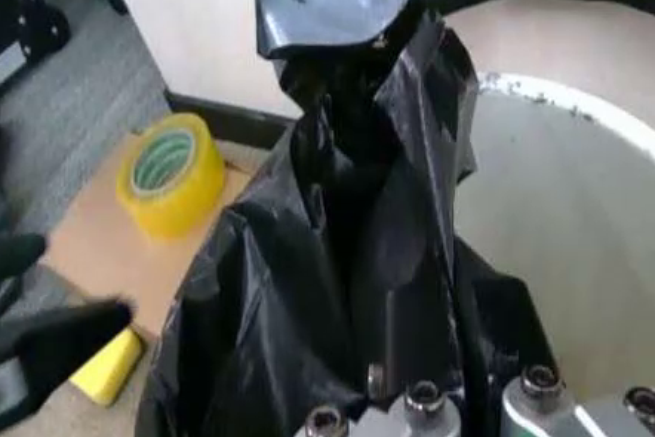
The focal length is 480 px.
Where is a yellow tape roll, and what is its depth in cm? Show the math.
Position in the image: (171, 178)
Endpoints: (142, 136), (204, 217)
Size in pixels = sqrt((204 - 142)^2 + (217 - 136)^2) = 102 px
True size ≈ 13.4 cm
Depth = focal length * true size / size in pixels = 480 * 13.4 / 102 = 63.1 cm
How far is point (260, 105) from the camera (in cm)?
63.0
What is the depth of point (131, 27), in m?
1.011
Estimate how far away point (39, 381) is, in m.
0.154
